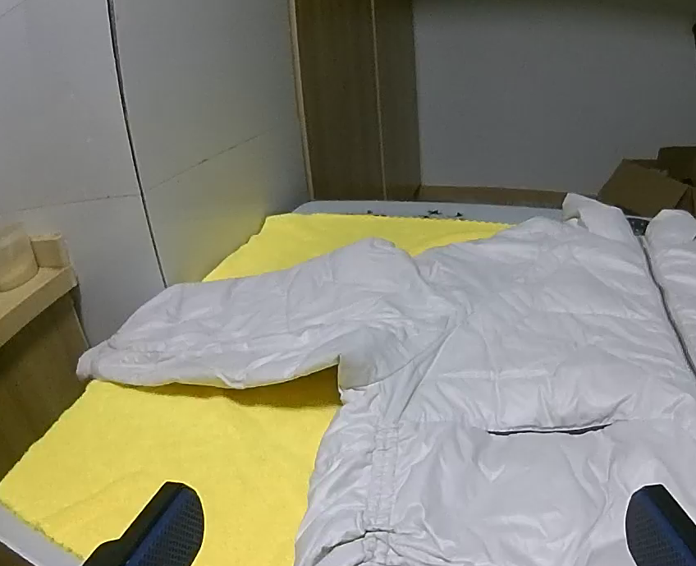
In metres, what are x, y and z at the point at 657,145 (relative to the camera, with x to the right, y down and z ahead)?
(1.193, -0.582, 1.675)

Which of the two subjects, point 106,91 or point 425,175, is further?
point 425,175

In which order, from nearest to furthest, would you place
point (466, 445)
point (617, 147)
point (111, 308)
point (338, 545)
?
point (338, 545) < point (466, 445) < point (111, 308) < point (617, 147)

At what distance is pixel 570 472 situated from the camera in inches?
11.35

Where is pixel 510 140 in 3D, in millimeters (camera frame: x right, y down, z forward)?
(635, -587, 1901)

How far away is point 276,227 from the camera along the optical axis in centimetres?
86.4

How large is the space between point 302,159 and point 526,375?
75.0cm

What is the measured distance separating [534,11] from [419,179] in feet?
2.791

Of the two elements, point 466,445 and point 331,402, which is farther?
point 331,402

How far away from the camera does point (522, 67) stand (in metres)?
1.752

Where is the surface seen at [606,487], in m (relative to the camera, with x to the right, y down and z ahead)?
(0.162, 0.128, 0.270)

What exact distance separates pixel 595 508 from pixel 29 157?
0.762m

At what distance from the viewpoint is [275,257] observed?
74.2 centimetres

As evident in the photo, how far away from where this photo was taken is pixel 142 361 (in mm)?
501

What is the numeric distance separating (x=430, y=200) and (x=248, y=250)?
4.451 ft

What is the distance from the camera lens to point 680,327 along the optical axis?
0.422m

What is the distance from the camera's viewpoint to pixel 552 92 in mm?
1751

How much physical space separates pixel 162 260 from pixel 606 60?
175.7cm

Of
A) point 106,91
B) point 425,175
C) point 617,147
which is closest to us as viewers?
point 106,91

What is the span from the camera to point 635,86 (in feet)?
5.286

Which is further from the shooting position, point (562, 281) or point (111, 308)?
point (111, 308)

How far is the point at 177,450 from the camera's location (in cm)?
39.2

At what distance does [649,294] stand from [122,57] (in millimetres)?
649
